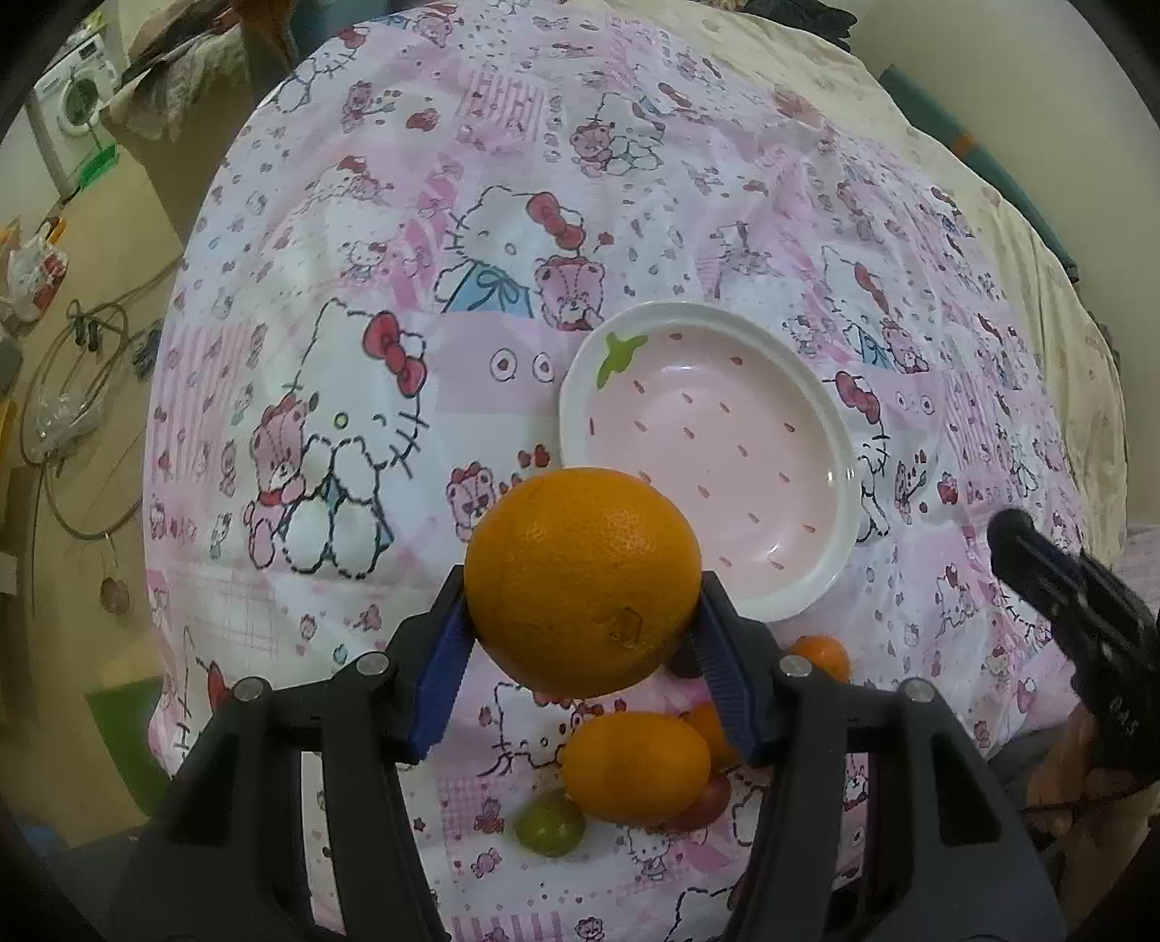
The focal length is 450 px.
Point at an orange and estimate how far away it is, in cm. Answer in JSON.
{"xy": [581, 570], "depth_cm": 9.0}
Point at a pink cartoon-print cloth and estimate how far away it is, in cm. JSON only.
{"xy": [461, 185], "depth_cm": 27.5}
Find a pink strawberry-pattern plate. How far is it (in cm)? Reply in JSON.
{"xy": [682, 397], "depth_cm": 27.2}
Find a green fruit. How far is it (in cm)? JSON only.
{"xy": [549, 825], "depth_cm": 14.7}
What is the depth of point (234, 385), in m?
0.196
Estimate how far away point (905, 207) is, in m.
0.470
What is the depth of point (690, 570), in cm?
10.0
